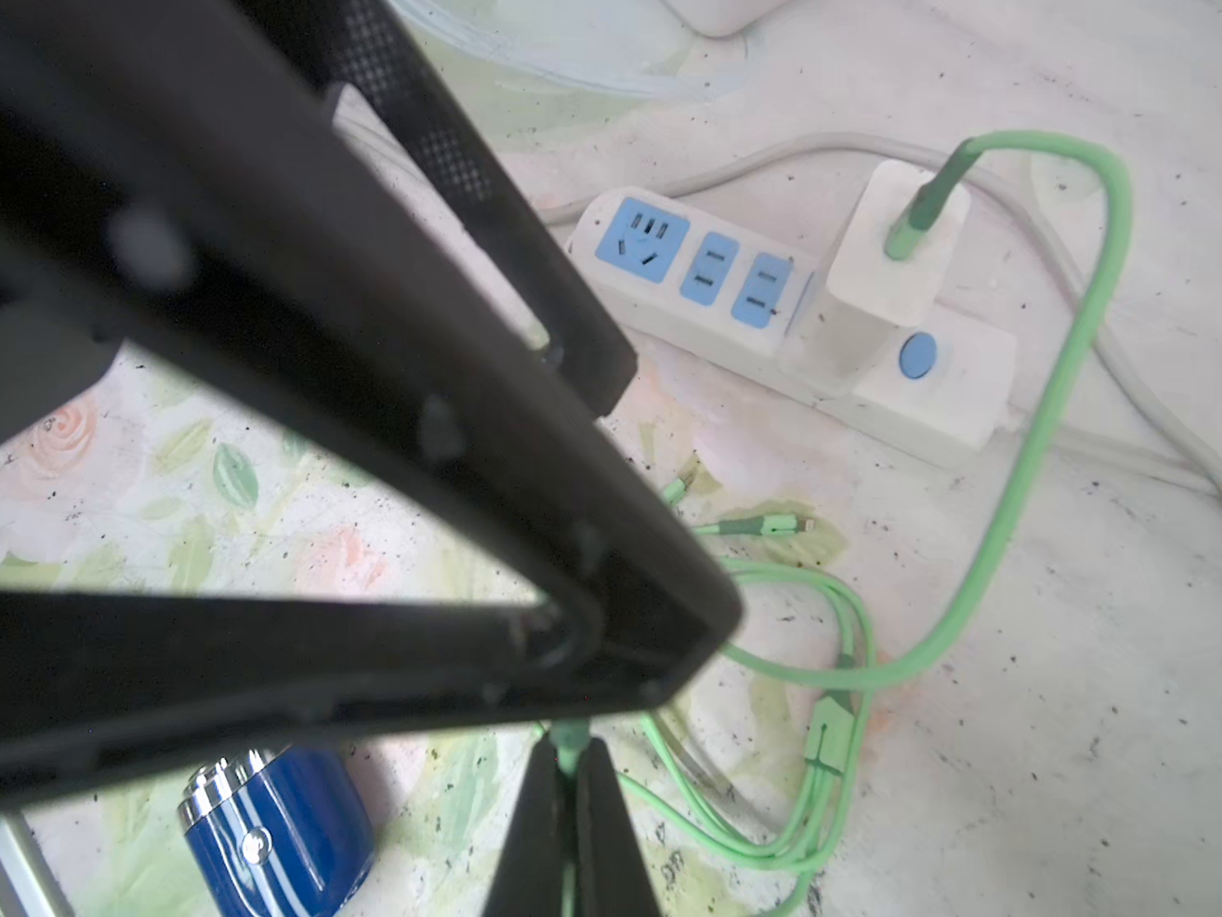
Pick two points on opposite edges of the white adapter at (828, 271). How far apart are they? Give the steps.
Actual size ≈ 15.9 cm
Endpoints: (658, 195), (1014, 355)
Apparent size = sqrt((1014 - 658)^2 + (355 - 195)^2) = 390 px
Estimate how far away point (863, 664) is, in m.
0.221
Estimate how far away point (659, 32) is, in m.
0.317
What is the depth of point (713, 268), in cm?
24.1
